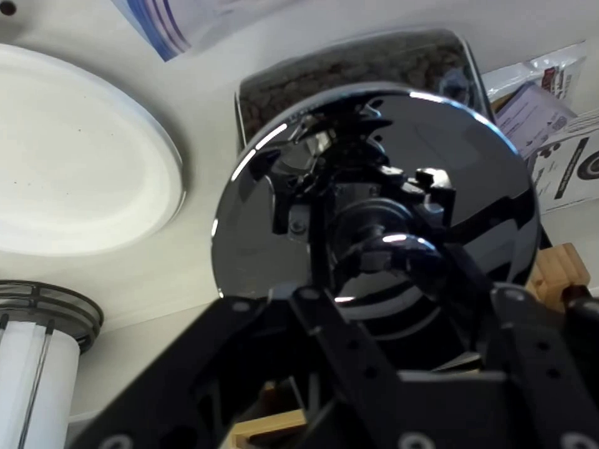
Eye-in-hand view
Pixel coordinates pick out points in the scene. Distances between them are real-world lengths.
The point at x=354, y=212 lies at a distance from the point at x=62, y=272 of about 16.2 inches.
Between the point at x=239, y=47 and the lid at x=265, y=249, the one that comes first in depth is the lid at x=265, y=249.
In camera coordinates, the point at x=62, y=272 has a depth of 19.2 inches.
